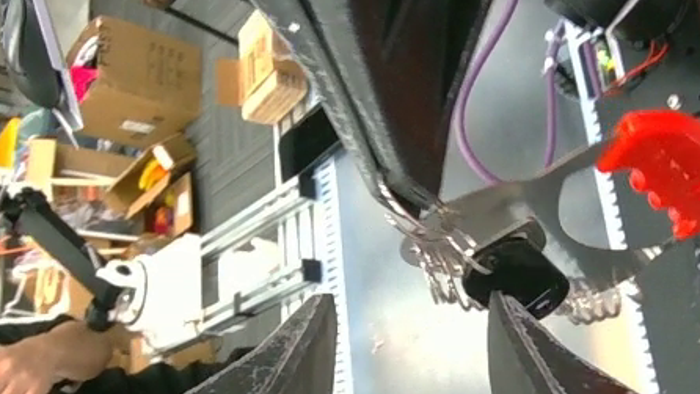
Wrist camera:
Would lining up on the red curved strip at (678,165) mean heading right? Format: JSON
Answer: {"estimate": true}
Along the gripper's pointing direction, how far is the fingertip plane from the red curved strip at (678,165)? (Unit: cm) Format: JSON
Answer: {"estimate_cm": 3.3}
